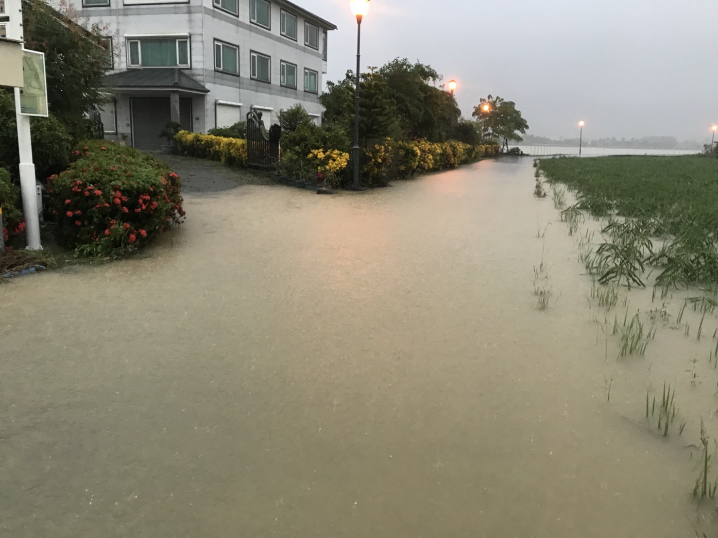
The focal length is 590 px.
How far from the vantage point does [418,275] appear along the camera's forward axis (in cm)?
673

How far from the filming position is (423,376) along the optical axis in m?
3.93

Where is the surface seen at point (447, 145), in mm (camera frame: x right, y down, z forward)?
(4341, -6030, 28906)

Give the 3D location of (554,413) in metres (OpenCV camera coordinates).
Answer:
(1.13, 0.84, 3.43)

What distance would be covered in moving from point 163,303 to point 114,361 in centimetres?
133

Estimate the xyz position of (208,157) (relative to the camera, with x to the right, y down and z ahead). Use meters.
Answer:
(-5.64, -4.20, 22.12)

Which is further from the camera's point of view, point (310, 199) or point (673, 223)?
point (310, 199)

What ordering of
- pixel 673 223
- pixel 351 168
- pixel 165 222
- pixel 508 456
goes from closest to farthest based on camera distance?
1. pixel 508 456
2. pixel 165 222
3. pixel 673 223
4. pixel 351 168

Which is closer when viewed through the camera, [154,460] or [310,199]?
[154,460]

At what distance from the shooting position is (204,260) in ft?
23.0

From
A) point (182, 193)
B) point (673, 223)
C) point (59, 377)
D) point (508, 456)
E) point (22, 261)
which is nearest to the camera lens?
point (508, 456)

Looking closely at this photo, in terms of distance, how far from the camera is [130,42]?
2998 centimetres

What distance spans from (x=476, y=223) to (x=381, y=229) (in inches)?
81.6

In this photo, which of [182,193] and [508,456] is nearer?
[508,456]

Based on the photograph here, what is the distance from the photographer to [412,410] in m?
3.46

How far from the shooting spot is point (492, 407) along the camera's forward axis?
3506mm

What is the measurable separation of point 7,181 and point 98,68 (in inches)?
151

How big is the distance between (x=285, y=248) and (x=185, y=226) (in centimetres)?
199

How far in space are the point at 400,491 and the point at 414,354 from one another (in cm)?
169

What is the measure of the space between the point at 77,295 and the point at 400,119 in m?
22.1

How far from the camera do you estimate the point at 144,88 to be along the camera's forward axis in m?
27.6

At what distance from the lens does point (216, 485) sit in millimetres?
2699

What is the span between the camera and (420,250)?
8.13m
